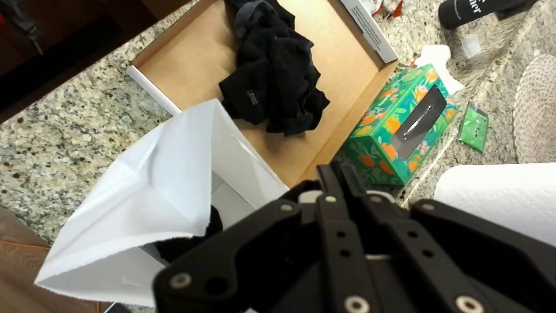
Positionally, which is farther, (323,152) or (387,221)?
(323,152)

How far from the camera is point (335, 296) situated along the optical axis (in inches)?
2.84

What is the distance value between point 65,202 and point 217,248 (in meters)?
0.41

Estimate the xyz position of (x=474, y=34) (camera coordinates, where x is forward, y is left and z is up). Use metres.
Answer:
(0.841, -0.513, 0.323)

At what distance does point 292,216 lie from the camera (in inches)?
4.65

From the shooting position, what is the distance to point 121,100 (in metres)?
0.45

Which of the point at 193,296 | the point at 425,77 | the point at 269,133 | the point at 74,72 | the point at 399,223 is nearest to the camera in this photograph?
the point at 193,296

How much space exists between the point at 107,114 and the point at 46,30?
909 mm

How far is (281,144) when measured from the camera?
55.9 centimetres

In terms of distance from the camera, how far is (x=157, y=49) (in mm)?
465

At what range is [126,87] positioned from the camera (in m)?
0.45

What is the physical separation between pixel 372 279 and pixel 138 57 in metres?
0.45

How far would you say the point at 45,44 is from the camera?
3.503 feet

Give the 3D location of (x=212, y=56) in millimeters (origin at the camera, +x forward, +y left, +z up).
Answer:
(507, 108, 160)

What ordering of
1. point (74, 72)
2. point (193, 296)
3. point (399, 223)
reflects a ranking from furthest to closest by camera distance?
point (74, 72), point (399, 223), point (193, 296)

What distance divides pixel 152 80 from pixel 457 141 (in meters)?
0.55

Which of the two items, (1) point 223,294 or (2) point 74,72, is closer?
(1) point 223,294

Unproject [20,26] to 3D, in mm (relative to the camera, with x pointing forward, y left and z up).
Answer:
(1008, 820, 412)

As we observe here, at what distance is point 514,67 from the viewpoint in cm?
71.5

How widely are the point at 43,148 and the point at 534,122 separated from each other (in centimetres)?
95.8

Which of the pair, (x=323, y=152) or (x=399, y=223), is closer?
(x=399, y=223)

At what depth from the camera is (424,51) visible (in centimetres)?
74.2
